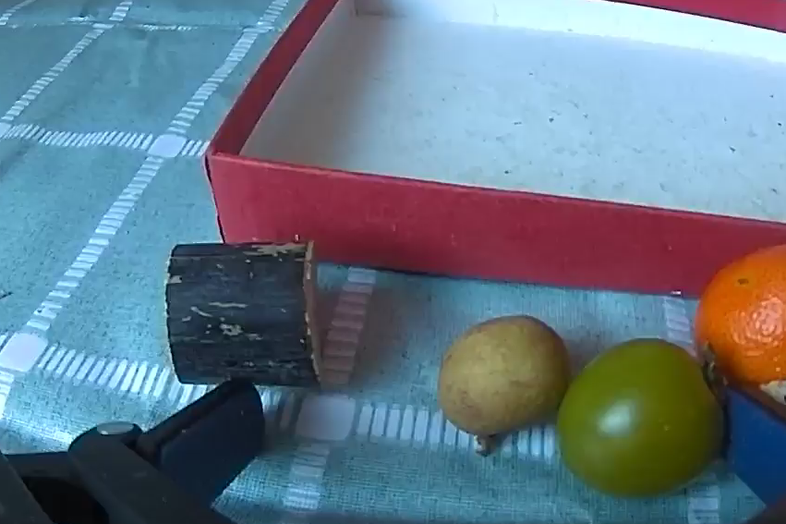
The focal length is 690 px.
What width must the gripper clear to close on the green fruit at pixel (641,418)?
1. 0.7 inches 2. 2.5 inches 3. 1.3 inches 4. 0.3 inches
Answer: 3
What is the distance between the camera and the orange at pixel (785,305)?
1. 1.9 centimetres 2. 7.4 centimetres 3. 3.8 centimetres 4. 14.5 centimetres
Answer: 4
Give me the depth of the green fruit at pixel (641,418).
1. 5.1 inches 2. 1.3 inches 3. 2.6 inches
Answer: 1
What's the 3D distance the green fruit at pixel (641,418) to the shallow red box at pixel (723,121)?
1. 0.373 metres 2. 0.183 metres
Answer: 2
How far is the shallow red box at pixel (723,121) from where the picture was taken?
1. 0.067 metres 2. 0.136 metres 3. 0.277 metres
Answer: 3
